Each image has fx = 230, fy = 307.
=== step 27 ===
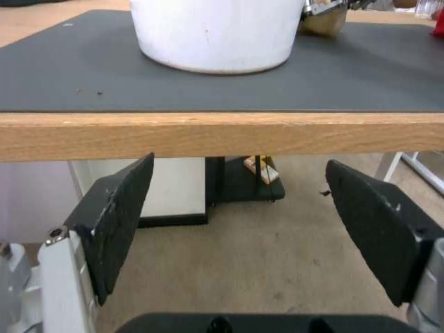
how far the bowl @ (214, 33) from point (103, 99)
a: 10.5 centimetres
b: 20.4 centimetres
a
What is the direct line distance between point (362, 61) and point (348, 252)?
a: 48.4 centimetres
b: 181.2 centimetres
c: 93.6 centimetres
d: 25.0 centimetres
c
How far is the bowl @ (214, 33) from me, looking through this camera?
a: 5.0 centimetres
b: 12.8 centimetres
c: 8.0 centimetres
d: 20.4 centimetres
d
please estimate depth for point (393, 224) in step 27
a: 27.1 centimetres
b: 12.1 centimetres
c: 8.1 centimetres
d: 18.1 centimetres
c
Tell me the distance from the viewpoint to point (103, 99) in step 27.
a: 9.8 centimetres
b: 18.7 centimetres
b
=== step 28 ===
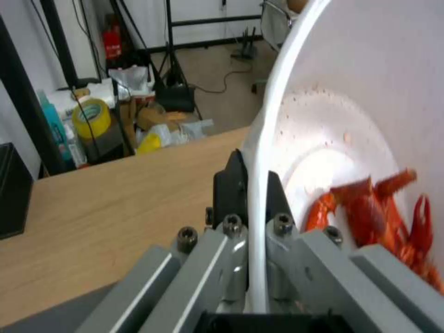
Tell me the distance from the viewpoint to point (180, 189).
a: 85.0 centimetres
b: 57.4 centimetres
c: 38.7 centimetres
b
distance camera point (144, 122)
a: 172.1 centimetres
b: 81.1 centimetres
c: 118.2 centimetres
a
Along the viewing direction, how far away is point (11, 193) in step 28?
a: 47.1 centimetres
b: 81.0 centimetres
a
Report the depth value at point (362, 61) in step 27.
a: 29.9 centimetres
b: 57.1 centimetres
a
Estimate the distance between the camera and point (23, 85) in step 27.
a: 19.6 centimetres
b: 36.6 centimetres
a
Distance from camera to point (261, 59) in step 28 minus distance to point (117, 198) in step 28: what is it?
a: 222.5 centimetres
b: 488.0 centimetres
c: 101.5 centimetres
a
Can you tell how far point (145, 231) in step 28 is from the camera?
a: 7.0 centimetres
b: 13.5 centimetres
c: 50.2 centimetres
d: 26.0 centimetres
c
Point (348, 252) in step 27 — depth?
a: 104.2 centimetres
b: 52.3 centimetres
a
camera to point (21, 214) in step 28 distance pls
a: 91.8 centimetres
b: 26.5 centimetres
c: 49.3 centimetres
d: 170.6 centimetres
c
